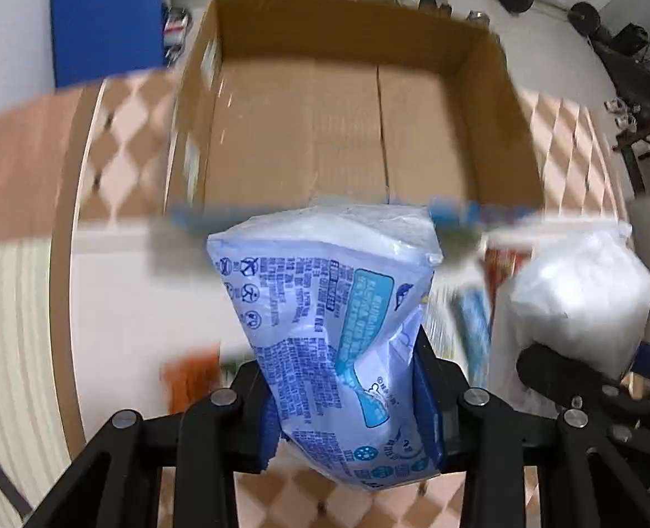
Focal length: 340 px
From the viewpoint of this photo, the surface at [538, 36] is 145 centimeters away.
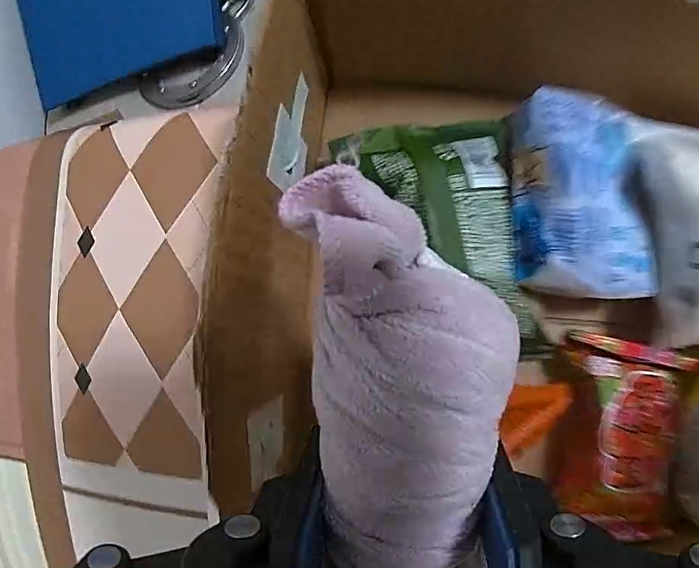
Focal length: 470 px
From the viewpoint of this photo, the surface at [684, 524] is 18 centimeters away.
